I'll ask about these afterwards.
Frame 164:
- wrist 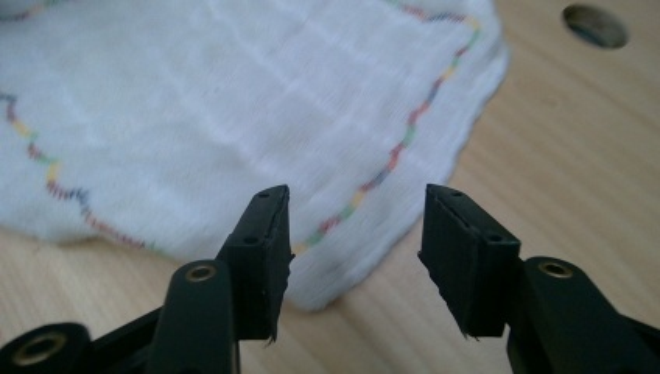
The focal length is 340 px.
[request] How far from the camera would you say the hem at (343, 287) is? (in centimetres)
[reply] 14 centimetres.
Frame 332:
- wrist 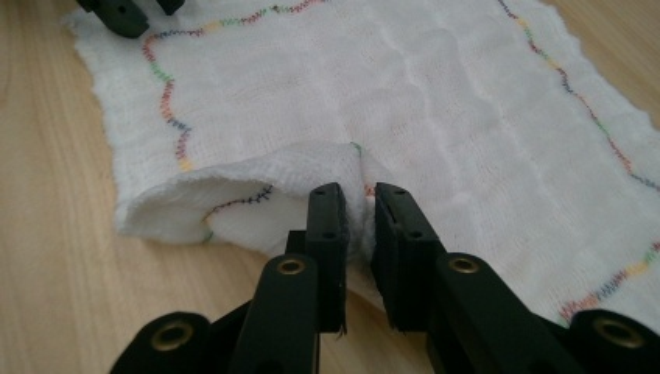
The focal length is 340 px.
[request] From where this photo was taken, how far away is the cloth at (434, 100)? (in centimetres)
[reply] Maybe 18 centimetres.
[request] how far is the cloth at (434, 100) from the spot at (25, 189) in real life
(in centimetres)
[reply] 19 centimetres
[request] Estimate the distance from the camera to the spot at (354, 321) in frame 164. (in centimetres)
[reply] Around 14 centimetres.
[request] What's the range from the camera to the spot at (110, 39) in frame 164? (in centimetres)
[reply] 20 centimetres from the camera.
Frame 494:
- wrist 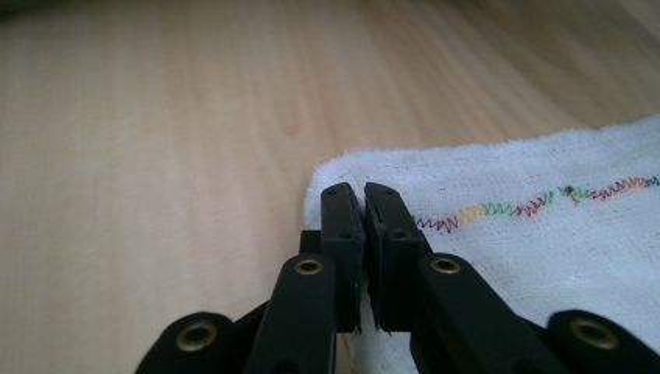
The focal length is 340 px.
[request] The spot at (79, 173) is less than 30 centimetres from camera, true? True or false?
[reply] true
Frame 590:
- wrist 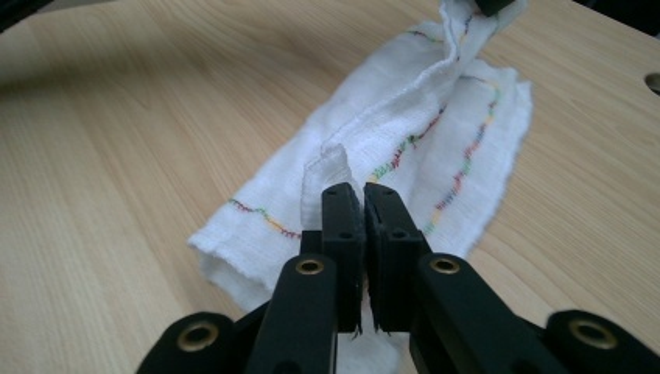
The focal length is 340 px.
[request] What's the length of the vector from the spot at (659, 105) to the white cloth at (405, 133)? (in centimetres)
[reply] roughly 26 centimetres
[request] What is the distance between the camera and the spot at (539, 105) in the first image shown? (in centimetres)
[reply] It's 20 centimetres away.
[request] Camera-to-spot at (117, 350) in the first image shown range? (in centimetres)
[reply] The camera is 6 centimetres from the spot at (117, 350) in the first image shown.
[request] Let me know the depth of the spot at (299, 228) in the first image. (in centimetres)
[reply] The spot at (299, 228) in the first image sits about 16 centimetres away.
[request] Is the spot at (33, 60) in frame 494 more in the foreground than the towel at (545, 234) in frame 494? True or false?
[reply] false
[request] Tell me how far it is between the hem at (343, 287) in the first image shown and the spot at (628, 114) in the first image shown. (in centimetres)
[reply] I'd say 20 centimetres.
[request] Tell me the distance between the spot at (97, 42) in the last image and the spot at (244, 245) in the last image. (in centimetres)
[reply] Somewhere around 25 centimetres.
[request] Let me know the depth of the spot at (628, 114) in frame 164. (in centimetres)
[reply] The camera is 20 centimetres from the spot at (628, 114) in frame 164.
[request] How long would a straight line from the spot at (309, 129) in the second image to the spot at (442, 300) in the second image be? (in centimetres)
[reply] Somewhere around 11 centimetres.
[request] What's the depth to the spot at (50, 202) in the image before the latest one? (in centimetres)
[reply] The depth is 12 centimetres.
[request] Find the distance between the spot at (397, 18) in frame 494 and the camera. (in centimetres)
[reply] The depth is 17 centimetres.
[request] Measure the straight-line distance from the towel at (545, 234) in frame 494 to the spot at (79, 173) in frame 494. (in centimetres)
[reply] The distance is about 16 centimetres.
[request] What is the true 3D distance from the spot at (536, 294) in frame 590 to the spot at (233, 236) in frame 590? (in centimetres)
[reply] About 17 centimetres apart.
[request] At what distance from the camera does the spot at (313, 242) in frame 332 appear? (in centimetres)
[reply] About 7 centimetres.
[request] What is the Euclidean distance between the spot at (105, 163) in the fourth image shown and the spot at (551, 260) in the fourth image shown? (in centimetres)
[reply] roughly 28 centimetres
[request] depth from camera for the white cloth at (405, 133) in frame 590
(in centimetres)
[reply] It's 20 centimetres away.
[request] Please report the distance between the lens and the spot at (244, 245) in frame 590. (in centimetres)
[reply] Maybe 17 centimetres.
